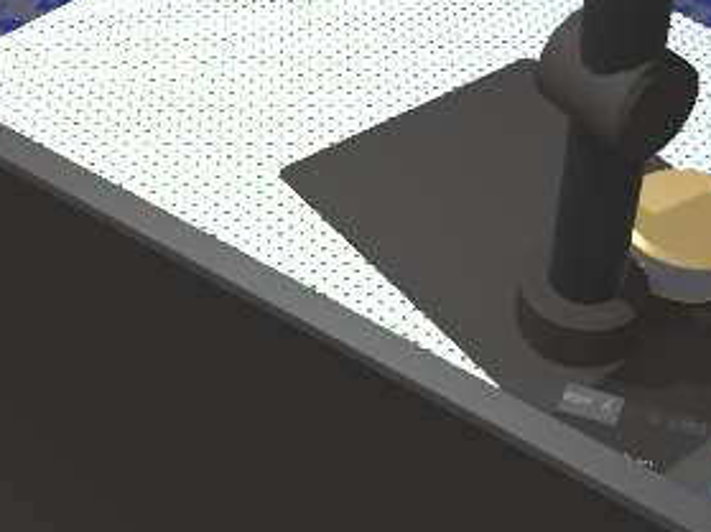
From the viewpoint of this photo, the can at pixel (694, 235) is 898 millimetres away.
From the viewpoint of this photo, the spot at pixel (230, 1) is 1108 millimetres away.
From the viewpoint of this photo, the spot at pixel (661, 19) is 727 millimetres away.
